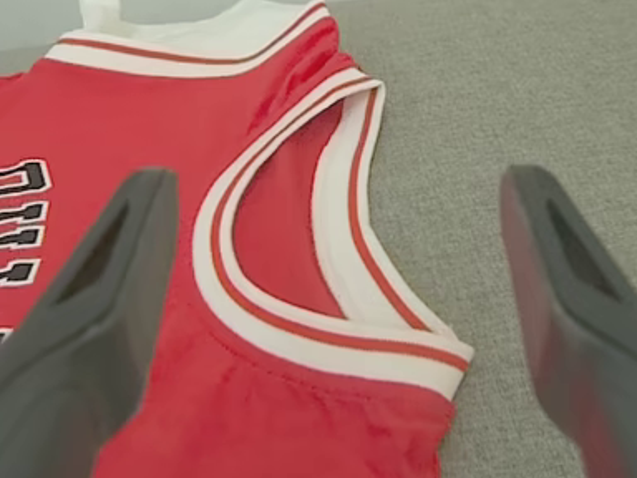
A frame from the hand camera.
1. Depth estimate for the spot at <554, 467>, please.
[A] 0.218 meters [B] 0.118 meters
[A]
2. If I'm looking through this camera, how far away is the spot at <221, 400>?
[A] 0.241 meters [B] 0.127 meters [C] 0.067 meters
[A]
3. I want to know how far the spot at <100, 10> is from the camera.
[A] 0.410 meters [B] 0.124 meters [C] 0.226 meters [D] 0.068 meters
[A]
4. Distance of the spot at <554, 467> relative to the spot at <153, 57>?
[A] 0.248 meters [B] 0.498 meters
[A]
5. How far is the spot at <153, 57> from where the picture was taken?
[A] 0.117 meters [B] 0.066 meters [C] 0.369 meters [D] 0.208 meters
[C]
